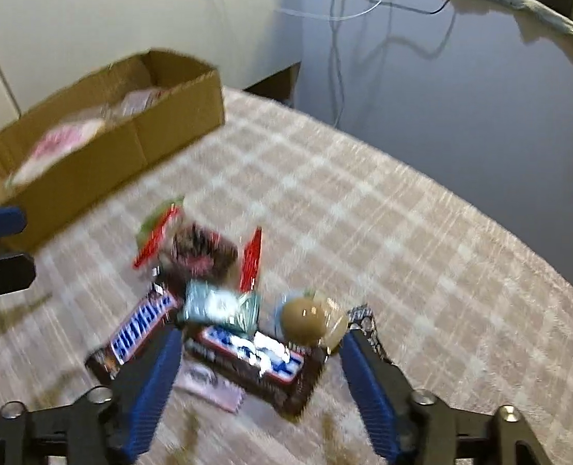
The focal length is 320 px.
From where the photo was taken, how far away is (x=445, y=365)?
170 mm

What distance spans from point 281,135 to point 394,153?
1.728 ft

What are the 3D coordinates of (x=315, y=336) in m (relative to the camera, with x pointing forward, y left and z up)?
(0.174, -0.017, -0.059)

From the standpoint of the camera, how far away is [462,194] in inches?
26.56

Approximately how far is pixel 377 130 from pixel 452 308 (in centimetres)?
62.9

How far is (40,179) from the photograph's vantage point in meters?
0.187

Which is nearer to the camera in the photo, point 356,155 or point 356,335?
point 356,335

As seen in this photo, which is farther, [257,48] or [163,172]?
[257,48]

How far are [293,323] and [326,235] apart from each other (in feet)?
0.256

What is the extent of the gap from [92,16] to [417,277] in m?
0.485

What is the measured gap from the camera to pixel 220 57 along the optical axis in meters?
0.532

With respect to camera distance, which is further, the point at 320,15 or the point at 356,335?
the point at 320,15

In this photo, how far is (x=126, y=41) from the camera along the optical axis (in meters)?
0.365

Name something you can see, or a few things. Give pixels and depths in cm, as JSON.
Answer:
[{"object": "Milky Way bar", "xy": [251, 360], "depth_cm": 15.5}, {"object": "teal packet", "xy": [220, 306], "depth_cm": 17.0}, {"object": "round brown sweet", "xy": [306, 321], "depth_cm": 17.5}, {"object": "beige checked cloth", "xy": [437, 262], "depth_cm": 21.6}, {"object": "cardboard box", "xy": [153, 143], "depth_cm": 26.3}]

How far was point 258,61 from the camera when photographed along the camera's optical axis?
24.31 inches

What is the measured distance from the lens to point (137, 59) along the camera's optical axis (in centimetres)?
34.1

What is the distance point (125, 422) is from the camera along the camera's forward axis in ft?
0.188

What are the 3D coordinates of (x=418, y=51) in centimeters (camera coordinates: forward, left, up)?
(53.5, -27.6, 37.0)
